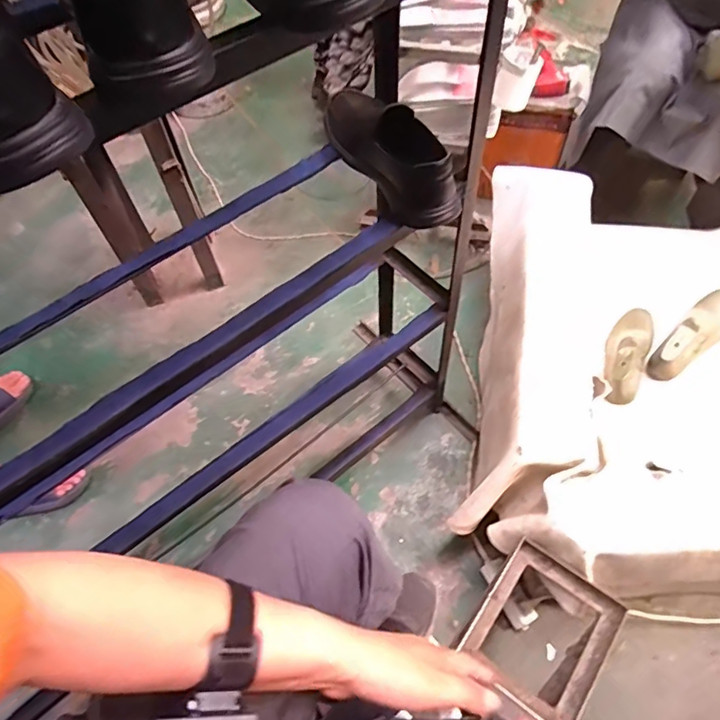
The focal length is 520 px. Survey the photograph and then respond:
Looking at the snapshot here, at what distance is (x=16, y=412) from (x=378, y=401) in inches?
36.34

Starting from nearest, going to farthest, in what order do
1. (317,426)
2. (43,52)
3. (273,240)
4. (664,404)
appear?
(43,52), (664,404), (317,426), (273,240)

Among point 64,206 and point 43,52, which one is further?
point 64,206

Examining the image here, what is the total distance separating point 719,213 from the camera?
4.438 ft

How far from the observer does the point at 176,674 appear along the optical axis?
340 mm

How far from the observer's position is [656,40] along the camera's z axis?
47.92 inches

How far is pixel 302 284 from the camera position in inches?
26.04

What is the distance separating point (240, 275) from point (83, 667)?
1317 millimetres

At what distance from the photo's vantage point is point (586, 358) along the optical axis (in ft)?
3.433

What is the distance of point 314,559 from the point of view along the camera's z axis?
1.405 ft

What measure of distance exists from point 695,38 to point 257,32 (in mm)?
1336

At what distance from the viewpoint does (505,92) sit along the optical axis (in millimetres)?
1179

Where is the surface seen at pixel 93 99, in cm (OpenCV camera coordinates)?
(-19.1, -18.7, 37.7)

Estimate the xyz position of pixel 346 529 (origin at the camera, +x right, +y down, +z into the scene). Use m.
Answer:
(-0.012, 0.146, 0.451)

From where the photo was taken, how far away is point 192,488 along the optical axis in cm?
84.6

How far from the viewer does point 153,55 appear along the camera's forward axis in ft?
1.131

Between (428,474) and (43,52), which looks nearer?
(43,52)

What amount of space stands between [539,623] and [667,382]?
564mm

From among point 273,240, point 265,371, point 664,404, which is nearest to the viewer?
point 664,404

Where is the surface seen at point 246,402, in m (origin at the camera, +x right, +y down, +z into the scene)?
(-0.291, 0.107, 1.342)

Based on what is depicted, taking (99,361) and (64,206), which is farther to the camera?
(64,206)

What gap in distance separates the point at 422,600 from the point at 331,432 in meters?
0.542

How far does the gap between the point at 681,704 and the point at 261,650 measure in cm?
101.2
